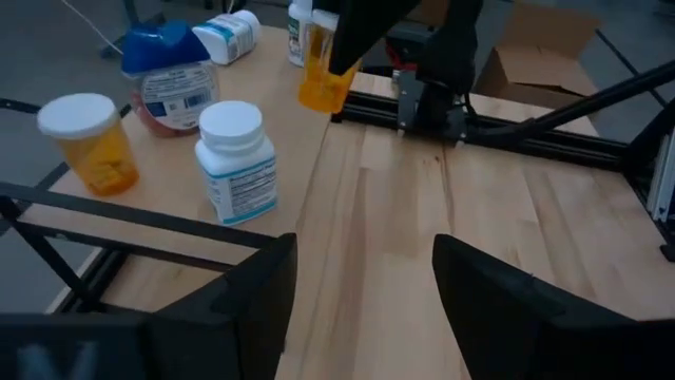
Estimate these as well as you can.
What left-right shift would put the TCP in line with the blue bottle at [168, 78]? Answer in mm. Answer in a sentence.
For the fingers to line up with the blue bottle at [168, 78], the hand should shift 154 millimeters to the left.
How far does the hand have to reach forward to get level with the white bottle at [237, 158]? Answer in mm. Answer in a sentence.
Moving straight along its axis, the tool tip reaches the level of the white bottle at [237, 158] after 116 millimeters.
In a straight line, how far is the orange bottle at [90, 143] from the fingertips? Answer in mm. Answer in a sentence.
The gap between the jaw tips and the orange bottle at [90, 143] is about 223 millimeters.
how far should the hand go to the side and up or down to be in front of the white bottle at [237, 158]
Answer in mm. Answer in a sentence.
The end effector points straight at the white bottle at [237, 158] after shifting 76 millimeters to the left and 1 millimeter up.
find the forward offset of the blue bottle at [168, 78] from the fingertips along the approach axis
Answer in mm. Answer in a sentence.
In the gripper's forward direction, the gap from the tips to the blue bottle at [168, 78] measures 201 millimeters.
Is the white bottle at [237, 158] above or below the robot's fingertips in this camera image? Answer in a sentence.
In the camera image, the white bottle at [237, 158] is above the robot's fingertips.
